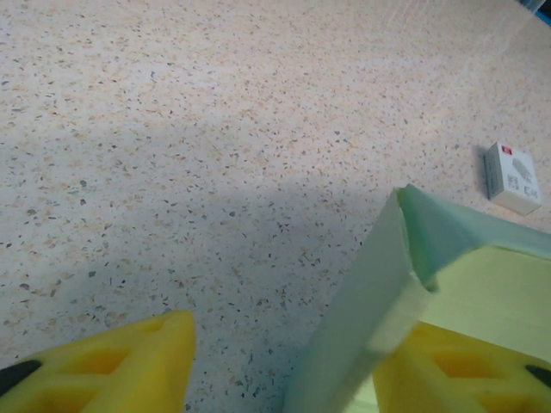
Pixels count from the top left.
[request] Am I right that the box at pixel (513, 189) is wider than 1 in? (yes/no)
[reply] yes
